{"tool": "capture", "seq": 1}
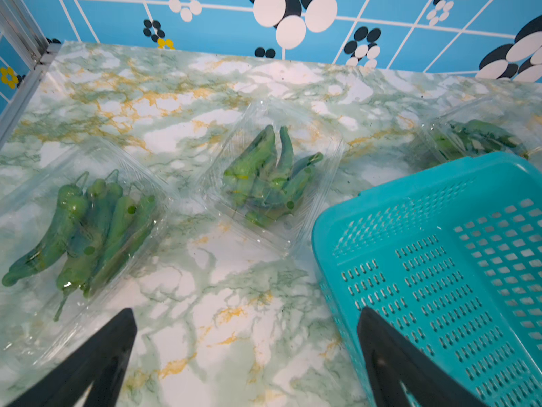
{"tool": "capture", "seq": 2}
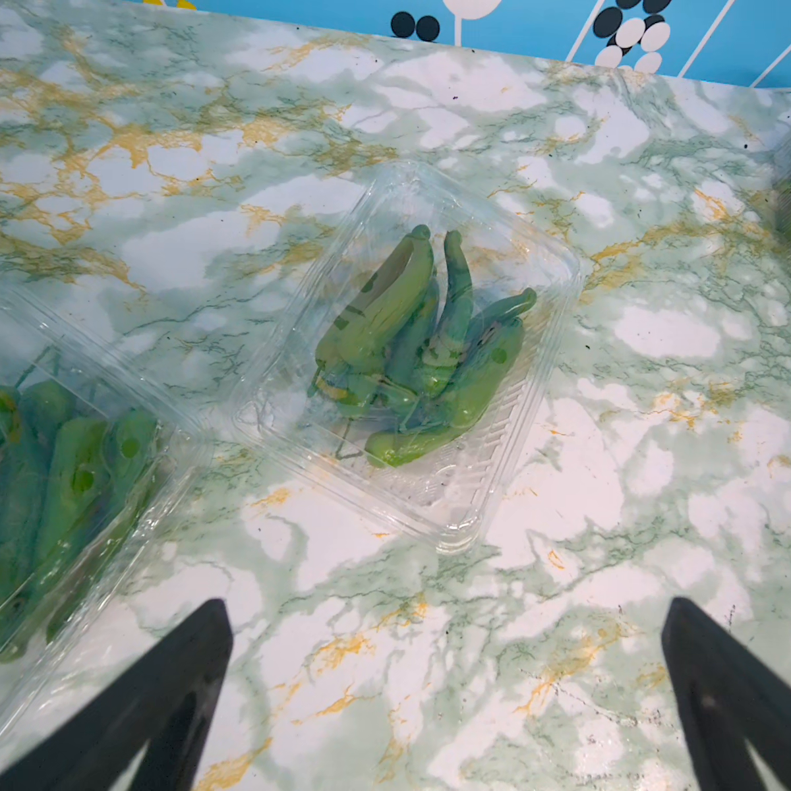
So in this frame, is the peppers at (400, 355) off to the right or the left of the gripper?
left
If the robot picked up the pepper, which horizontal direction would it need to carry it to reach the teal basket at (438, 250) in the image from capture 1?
right
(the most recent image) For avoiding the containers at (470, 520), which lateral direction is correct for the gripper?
left
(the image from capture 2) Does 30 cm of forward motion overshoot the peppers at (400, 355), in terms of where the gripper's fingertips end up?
yes
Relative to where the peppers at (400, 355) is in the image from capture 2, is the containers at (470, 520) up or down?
down
